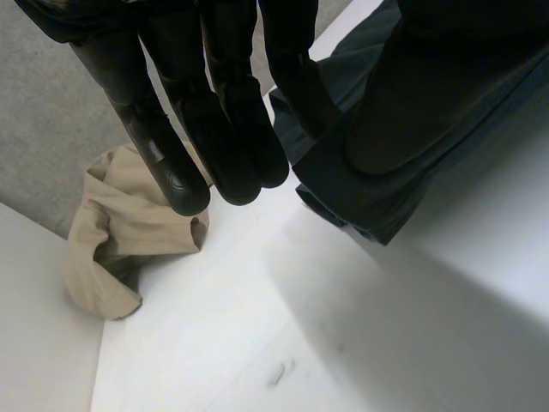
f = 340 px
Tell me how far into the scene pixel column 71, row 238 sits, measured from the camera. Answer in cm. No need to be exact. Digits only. 46
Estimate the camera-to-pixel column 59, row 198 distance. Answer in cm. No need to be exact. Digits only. 67
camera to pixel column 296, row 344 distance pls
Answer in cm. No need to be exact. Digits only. 25
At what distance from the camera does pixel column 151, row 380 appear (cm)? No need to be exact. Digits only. 34
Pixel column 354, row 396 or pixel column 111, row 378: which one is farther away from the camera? pixel column 111, row 378
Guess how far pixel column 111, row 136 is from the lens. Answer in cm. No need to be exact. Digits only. 67
